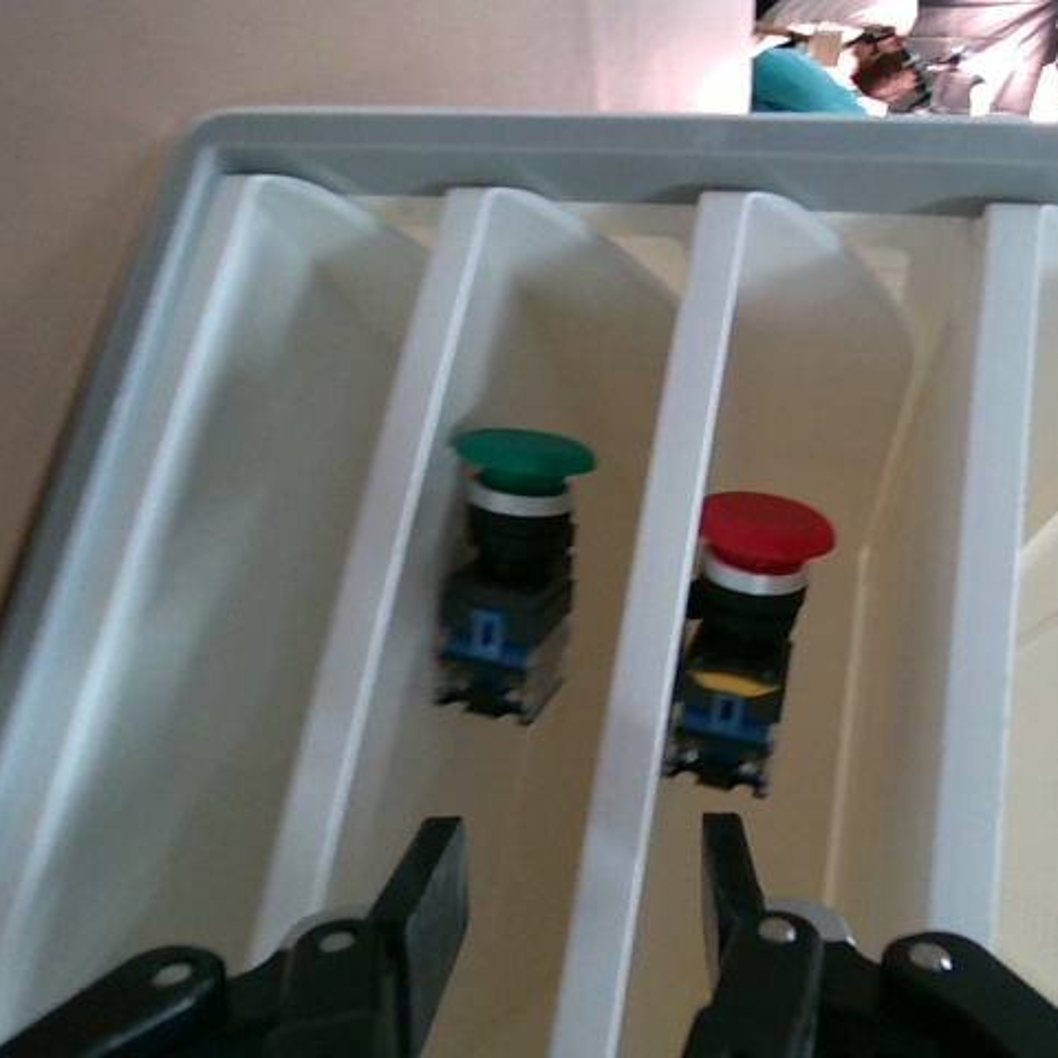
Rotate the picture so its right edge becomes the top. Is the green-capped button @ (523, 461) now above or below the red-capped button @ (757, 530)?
below
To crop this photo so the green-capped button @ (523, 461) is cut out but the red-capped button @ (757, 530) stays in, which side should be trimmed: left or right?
left
